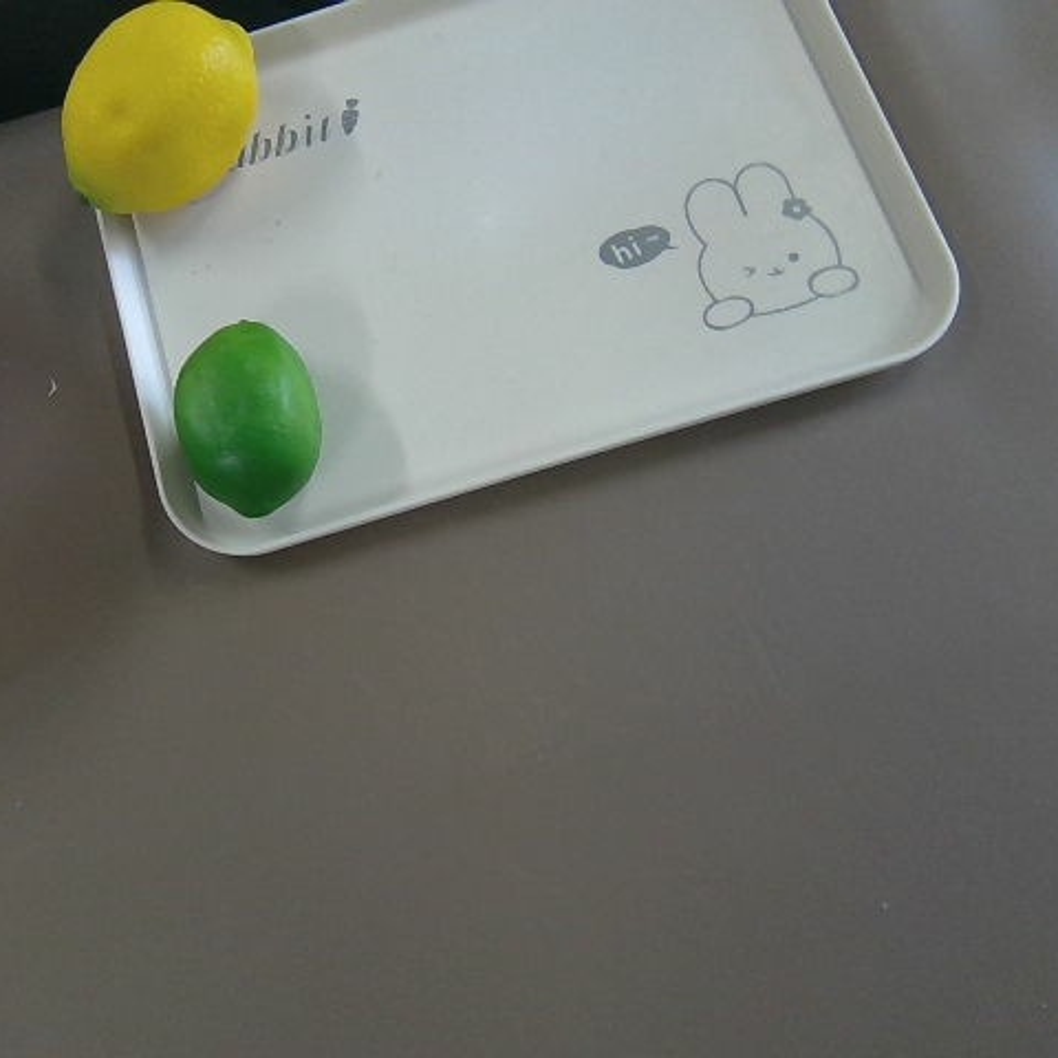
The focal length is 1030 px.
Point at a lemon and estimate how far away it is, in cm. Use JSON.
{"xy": [162, 98], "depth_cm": 38.1}
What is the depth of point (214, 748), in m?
0.38
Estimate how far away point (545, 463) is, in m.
0.38
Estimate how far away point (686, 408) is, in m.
0.38
